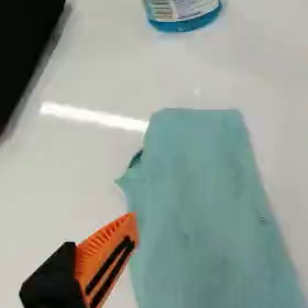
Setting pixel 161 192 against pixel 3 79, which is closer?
pixel 161 192

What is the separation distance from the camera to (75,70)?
0.42 m

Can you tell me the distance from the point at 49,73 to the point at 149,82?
5.58 inches

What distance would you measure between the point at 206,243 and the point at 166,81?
0.729 feet

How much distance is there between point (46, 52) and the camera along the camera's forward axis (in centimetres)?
44.8

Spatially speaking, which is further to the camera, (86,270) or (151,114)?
(151,114)

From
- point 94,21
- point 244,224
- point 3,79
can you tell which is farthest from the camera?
point 94,21

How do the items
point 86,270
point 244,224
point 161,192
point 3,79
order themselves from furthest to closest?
point 3,79, point 161,192, point 244,224, point 86,270

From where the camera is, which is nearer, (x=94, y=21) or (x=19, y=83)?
(x=19, y=83)

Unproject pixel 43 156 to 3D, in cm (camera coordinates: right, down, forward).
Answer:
(-12.6, 0.4, 37.3)

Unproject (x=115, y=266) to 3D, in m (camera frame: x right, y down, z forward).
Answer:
(-0.021, 0.066, 0.167)

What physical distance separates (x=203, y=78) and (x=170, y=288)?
25.9 centimetres

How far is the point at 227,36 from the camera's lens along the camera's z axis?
0.37 m

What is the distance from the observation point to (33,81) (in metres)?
0.43

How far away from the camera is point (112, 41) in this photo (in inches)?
16.73

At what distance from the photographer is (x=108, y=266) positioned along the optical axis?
0.514 feet

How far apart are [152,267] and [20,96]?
0.29m

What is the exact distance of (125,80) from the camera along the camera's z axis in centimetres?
39.1

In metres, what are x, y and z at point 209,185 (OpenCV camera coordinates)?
(0.059, 0.034, 0.281)

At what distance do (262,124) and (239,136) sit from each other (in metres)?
0.04

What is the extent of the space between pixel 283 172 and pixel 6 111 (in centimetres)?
34.9

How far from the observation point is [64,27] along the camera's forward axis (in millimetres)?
459

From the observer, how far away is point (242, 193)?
0.883 ft
